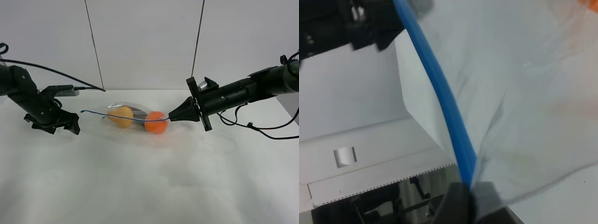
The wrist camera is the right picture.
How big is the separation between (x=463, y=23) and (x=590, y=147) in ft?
0.761

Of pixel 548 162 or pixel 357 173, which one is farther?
pixel 357 173

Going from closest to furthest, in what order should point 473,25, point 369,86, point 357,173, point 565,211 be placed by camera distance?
point 565,211 < point 473,25 < point 369,86 < point 357,173

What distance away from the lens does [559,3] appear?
273 millimetres

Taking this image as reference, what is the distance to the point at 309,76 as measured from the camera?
646 millimetres

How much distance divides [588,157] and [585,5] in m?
0.130

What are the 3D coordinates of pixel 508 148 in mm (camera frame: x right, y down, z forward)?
(69, 43, 352)

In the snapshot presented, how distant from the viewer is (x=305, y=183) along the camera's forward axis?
1120 mm

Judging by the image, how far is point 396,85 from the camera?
0.698 meters

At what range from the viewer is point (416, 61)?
55.0 centimetres

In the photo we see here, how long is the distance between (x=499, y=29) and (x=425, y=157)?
88.1 cm

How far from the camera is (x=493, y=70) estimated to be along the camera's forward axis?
37.1 cm

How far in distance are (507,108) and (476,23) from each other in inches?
4.71

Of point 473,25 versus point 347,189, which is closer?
point 473,25

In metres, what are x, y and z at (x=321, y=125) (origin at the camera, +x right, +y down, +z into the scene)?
(-0.283, 0.030, 0.699)

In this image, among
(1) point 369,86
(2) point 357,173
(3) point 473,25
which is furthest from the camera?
(2) point 357,173

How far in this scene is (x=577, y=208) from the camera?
281mm

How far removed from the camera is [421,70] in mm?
536

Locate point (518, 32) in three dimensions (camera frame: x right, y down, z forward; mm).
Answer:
(75, -86, 326)

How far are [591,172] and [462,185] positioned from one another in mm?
194

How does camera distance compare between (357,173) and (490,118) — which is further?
(357,173)

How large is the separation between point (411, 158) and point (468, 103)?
804mm

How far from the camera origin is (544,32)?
294 millimetres
